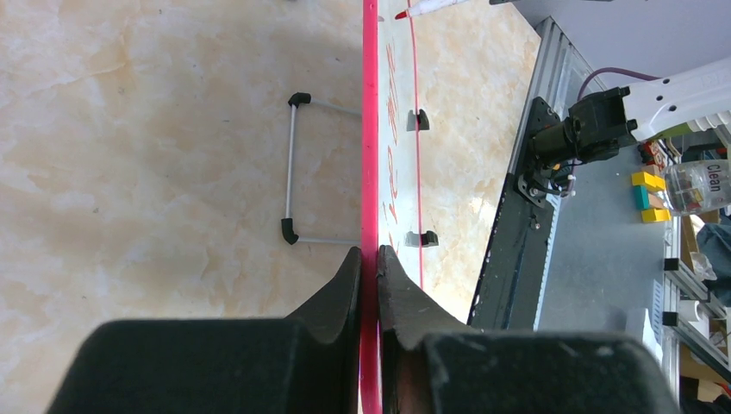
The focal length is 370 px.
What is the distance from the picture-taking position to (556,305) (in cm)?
57.3

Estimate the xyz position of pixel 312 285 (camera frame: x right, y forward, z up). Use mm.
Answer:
(-58, 364, -77)

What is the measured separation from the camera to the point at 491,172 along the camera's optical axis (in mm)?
552

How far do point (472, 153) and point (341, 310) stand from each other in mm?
487

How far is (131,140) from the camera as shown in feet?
0.991

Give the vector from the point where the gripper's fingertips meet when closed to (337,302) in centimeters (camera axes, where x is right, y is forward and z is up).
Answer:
(-0.8, -5.9, -0.4)

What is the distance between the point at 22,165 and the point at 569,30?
87.4 centimetres

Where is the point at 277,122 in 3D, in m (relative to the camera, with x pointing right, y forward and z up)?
(-0.096, 0.376, 0.086)

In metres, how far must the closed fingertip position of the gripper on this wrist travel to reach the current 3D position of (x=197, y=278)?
0.221

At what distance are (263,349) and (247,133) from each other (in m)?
0.352

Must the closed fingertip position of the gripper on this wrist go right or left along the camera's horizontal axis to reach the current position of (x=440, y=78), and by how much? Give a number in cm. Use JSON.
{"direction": "right", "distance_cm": 9.7}

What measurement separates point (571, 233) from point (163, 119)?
62.1 centimetres

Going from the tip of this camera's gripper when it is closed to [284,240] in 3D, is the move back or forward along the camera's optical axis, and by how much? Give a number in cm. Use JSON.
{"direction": "forward", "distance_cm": 20.9}

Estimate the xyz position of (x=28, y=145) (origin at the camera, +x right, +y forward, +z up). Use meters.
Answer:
(-0.248, 0.266, 0.045)

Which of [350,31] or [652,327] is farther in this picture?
[652,327]

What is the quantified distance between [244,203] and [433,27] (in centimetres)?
38.6

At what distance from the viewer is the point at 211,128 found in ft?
1.115

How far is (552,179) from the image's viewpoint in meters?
0.616

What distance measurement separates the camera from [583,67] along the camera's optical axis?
779mm

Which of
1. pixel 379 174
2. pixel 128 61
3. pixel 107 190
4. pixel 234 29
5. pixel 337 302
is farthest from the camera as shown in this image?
pixel 234 29

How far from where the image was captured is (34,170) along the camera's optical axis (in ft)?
0.871

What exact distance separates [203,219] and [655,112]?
53.1 centimetres

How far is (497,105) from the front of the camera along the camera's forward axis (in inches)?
23.35

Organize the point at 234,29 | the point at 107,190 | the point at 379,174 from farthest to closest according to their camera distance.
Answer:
1. the point at 234,29
2. the point at 107,190
3. the point at 379,174

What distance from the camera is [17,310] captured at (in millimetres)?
248

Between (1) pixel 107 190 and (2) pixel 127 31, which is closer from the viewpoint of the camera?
(1) pixel 107 190
